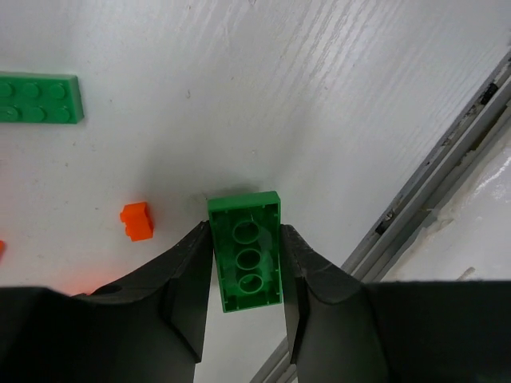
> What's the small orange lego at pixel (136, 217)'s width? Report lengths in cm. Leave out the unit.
1.1
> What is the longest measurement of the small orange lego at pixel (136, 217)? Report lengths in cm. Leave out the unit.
1.7
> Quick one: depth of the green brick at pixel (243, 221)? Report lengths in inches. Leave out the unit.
5.2
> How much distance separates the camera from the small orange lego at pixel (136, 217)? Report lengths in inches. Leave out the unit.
5.5
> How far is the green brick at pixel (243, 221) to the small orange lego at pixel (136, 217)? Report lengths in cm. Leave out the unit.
4.9
